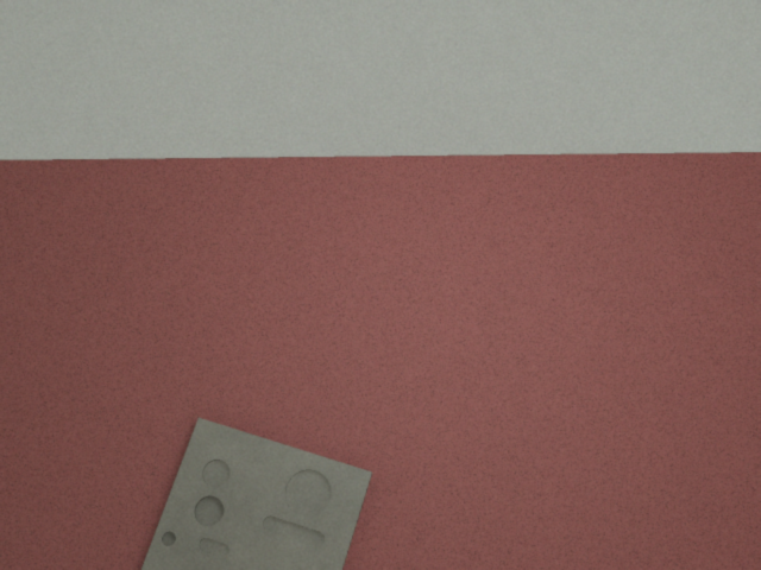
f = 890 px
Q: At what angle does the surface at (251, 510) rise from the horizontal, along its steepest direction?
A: 0°
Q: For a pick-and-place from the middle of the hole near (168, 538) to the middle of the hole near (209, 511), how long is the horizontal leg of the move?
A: 2 inches
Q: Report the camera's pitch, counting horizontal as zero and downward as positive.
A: 72°
